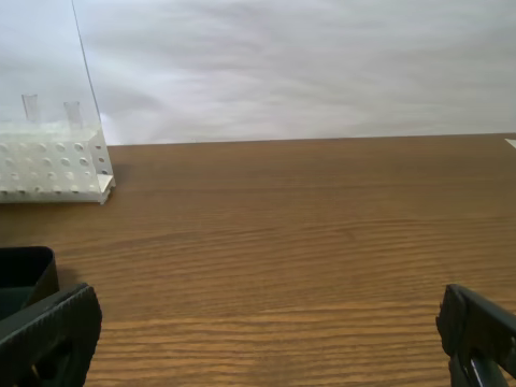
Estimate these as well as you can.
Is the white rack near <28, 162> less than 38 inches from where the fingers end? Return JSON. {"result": true}
